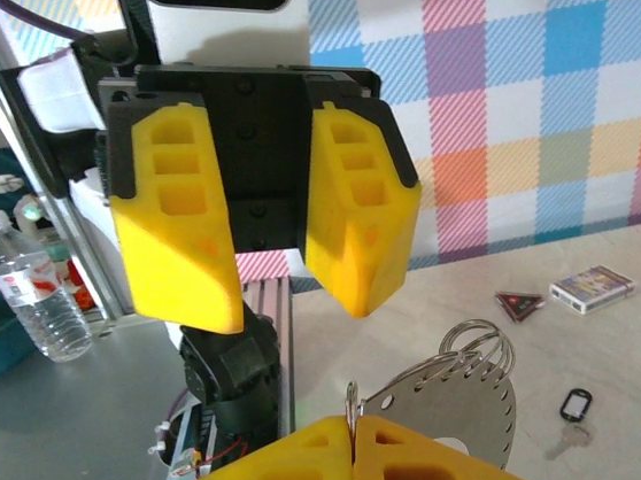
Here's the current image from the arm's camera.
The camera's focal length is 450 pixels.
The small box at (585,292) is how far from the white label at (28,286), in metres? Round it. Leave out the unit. 0.73
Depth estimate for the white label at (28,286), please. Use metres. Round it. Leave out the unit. 0.59
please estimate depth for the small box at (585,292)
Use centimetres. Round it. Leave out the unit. 58
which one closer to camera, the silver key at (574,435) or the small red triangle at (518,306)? silver key
